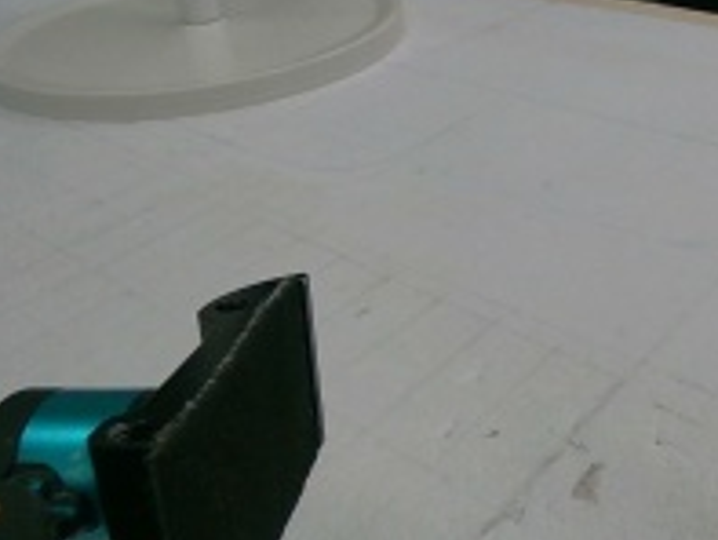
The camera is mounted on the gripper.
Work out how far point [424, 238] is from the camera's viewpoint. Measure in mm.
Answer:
250mm.
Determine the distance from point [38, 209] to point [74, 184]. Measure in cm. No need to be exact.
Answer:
2cm.
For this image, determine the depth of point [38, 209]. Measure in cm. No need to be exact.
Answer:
30cm.
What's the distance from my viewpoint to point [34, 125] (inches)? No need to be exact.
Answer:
15in.
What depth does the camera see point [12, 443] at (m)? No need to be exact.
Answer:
0.08m.
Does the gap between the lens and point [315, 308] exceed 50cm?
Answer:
No.
